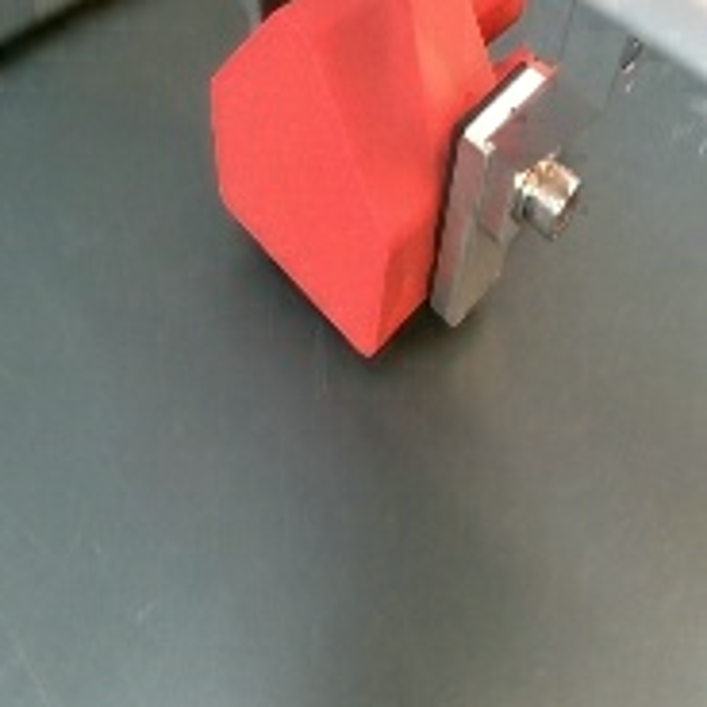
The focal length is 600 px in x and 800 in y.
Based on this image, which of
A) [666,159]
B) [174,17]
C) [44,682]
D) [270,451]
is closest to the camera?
[44,682]

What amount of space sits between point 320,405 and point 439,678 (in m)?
0.048

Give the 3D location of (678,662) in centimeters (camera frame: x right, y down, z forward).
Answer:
(5.7, 4.1, 11.0)

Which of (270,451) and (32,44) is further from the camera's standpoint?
(32,44)

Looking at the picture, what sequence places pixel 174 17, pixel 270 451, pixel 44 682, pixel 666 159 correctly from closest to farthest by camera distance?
1. pixel 44 682
2. pixel 270 451
3. pixel 666 159
4. pixel 174 17

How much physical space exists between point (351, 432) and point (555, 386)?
4.7cm

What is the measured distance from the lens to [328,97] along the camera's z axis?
11.8 cm

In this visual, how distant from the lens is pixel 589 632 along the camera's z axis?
112 millimetres

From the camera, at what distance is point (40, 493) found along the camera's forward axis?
12.0 cm

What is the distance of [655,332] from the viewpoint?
0.477 ft

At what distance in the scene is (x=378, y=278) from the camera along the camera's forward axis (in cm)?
12.7

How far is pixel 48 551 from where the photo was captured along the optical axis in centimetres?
11.5

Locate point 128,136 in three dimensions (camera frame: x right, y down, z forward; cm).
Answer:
(-6.7, -4.8, 17.3)

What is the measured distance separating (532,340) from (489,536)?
40 mm

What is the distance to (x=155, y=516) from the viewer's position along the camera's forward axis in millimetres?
119

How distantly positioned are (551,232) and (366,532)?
56 millimetres

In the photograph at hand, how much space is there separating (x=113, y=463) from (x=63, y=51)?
0.125 m

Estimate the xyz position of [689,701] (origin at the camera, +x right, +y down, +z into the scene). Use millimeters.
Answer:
(58, 45, 107)

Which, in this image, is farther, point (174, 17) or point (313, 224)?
point (174, 17)

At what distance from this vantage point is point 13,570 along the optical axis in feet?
0.371

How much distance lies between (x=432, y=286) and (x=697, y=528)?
0.215 feet

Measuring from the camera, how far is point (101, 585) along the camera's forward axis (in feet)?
0.369

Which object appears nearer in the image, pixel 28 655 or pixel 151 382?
pixel 28 655
